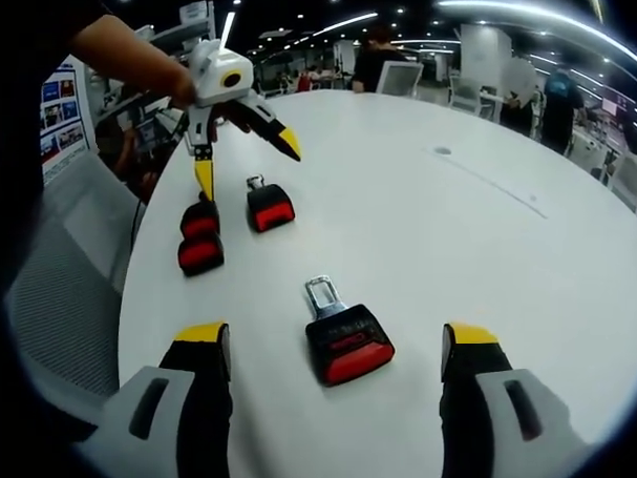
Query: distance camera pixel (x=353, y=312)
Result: 0.143 m.
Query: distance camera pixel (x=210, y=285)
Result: 0.209 m.
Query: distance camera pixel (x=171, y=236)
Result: 0.283 m.
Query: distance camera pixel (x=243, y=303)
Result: 0.190 m.
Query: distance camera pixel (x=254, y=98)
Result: 0.248 m.
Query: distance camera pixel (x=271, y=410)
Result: 0.118 m.
